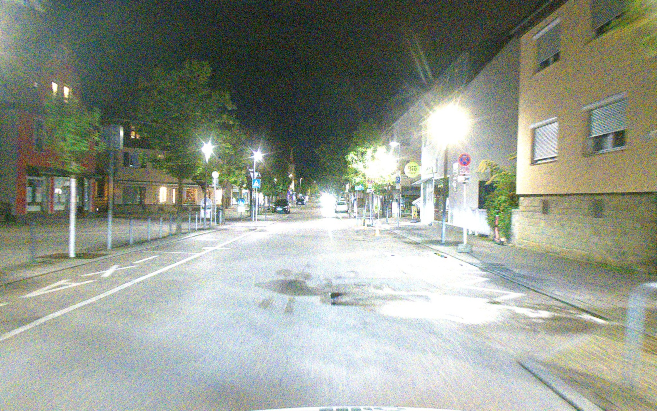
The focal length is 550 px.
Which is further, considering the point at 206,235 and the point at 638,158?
the point at 206,235

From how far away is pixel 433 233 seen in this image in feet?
89.3

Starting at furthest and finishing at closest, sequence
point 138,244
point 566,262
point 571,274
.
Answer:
point 138,244, point 566,262, point 571,274

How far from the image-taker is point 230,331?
683cm

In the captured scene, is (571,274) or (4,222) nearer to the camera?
(571,274)

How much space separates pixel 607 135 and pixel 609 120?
2.34 ft

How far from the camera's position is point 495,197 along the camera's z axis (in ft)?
76.9

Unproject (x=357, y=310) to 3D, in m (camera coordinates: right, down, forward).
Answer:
(0.35, 1.52, 8.14)

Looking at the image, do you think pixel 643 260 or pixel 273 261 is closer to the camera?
pixel 643 260

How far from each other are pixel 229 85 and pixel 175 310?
60.4 ft

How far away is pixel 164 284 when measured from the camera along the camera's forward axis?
10.7 meters

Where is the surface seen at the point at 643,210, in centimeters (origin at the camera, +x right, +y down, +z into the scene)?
(705, 18, 1260)

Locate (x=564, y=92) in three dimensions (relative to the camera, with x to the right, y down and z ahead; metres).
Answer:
(7.00, -3.15, 16.75)

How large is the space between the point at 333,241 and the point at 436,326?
50.2ft

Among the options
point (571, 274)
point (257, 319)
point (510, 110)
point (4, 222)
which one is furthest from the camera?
point (4, 222)

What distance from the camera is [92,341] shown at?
20.5 ft

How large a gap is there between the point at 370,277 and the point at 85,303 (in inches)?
232

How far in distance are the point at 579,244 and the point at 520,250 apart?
8.48 ft

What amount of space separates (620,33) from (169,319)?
20.2 ft

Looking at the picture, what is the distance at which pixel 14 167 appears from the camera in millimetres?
31492

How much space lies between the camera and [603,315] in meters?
7.83

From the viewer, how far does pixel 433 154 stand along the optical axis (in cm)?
3660

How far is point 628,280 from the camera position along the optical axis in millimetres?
10979
